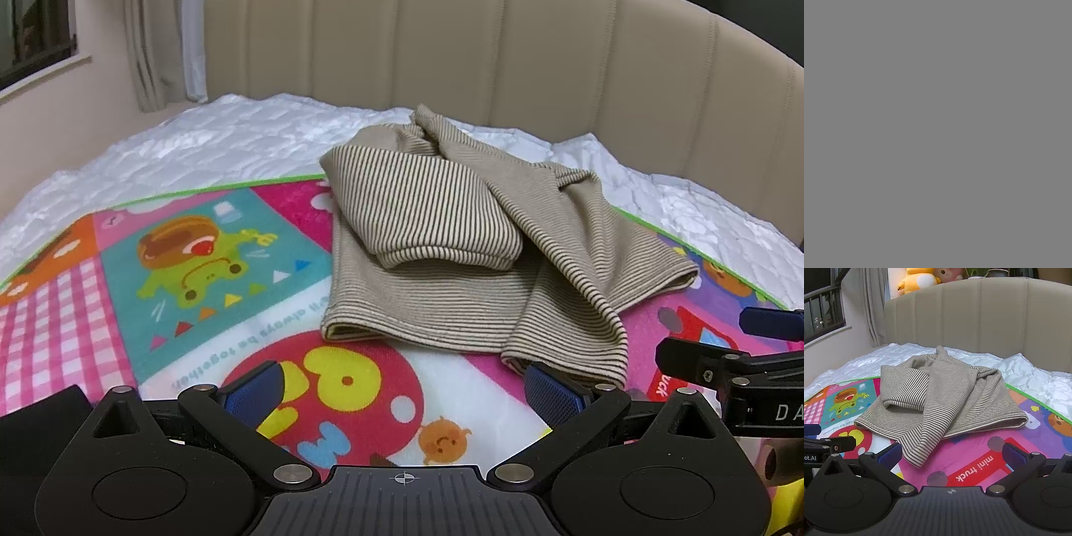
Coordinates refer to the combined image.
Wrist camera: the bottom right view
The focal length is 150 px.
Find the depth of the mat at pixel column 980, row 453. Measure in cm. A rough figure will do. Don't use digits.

twenty centimetres

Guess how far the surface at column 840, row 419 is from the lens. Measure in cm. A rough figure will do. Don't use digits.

thirty-two centimetres

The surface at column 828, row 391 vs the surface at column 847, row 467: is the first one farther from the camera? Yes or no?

yes

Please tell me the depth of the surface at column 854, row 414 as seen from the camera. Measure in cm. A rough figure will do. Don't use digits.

thirty-three centimetres

